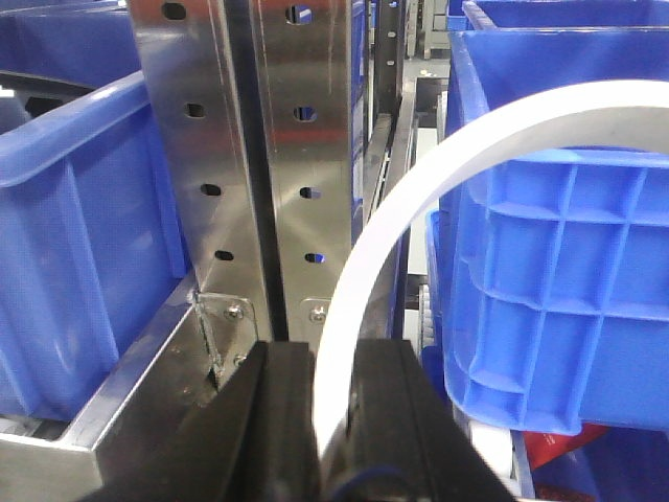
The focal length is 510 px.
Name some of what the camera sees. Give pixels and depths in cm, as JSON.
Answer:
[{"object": "ribbed blue bin", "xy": [564, 272], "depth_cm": 25.5}, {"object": "perforated steel post", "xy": [304, 157], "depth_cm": 29.4}]

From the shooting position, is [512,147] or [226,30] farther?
[226,30]

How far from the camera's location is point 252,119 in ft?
0.957

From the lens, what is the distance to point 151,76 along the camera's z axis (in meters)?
0.269

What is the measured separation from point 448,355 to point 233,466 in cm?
28.2

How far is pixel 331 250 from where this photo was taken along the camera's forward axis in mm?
333

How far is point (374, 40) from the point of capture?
33.39 inches

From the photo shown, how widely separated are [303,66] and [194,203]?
0.112 meters

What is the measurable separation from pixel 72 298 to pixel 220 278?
9.4cm

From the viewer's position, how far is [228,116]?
27.8cm

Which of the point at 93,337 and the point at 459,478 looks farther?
the point at 93,337

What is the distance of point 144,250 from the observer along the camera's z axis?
36.2cm

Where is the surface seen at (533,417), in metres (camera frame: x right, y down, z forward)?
(0.120, 0.111, 0.299)

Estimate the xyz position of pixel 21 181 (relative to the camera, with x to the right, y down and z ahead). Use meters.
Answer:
(-0.132, -0.019, 0.227)

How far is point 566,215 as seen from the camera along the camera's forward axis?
238mm

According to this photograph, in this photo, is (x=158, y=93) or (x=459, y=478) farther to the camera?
(x=158, y=93)

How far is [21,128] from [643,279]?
0.297m

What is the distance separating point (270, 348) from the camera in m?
0.104
